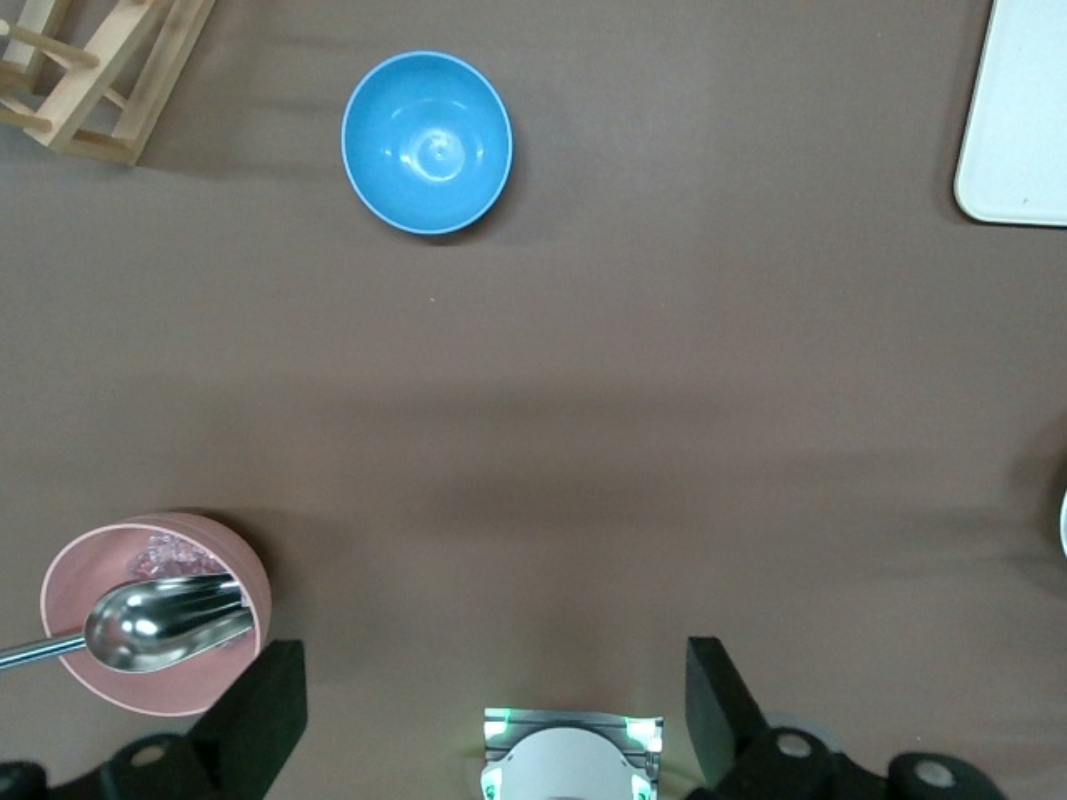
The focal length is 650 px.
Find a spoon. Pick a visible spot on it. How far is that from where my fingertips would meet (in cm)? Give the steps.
Where the fingertips would meet: pixel (498, 651), depth ≈ 16.4 cm
Spoon: pixel (159, 620), depth ≈ 60.1 cm
Forward = object depth − fingertip depth = 60.1 − 16.4 = 43.7 cm
Right of the fingertips ≈ -34.6 cm
Down from the fingertips ≈ 13.8 cm
Distance = √(forward² + right² + down²) = √(43.7² + (-34.6)² + 13.8²) = 57.4 cm
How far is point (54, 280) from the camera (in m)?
0.59
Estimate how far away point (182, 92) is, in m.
0.54
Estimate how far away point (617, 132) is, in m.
0.54
